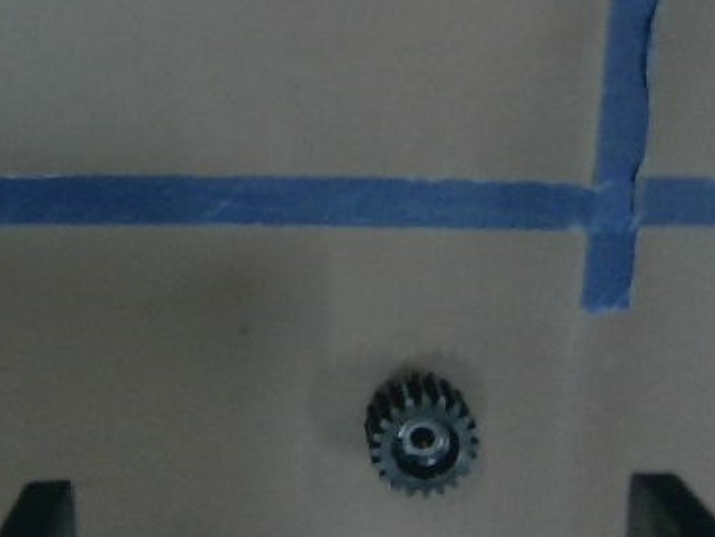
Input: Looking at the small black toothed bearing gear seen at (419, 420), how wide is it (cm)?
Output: About 2.1 cm, judging by the image.
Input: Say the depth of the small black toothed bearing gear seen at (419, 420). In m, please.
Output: Around 0.180 m.
